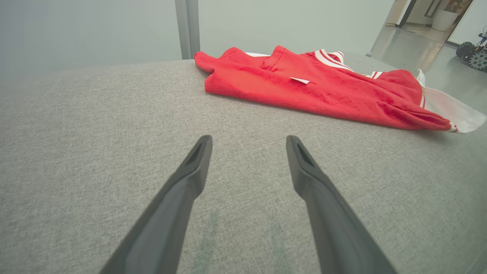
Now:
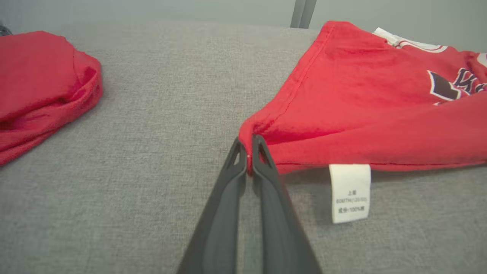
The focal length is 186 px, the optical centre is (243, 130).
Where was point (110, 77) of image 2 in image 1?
out of view
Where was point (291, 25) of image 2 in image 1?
[182, 56]
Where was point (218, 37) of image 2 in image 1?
[66, 86]
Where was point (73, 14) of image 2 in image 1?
out of view
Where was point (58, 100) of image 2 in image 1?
out of view
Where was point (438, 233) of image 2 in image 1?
[239, 222]
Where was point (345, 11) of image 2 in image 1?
[226, 38]
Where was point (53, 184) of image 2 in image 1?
out of view
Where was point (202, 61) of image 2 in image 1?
[37, 116]
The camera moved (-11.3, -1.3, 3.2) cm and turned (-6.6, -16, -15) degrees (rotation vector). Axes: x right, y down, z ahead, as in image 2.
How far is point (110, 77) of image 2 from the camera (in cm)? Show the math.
Same point in image 1: out of view, so can't triangulate
Estimated depth ≈ 19.3 cm
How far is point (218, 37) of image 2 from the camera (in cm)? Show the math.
Same point in image 1: (66, 86)
Lens distortion: too large to triangulate
Estimated depth ≈ 27.0 cm
